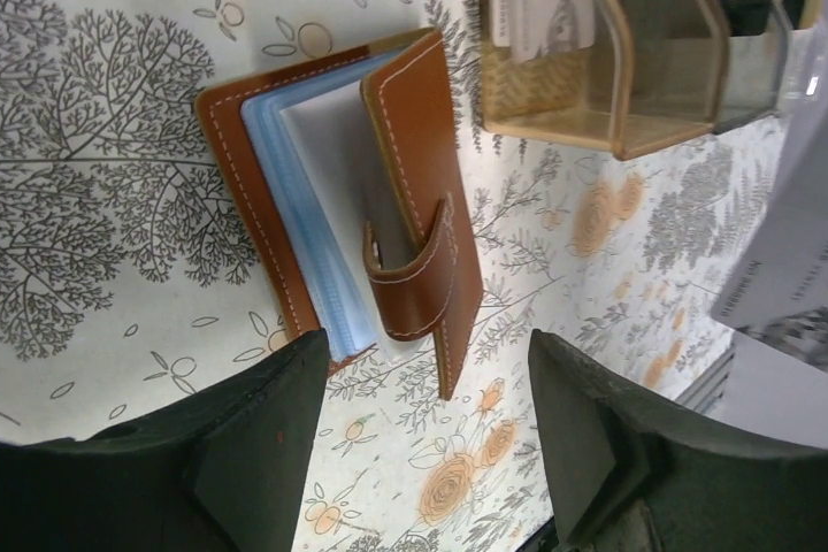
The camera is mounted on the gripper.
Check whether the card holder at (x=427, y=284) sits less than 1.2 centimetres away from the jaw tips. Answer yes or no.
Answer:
no
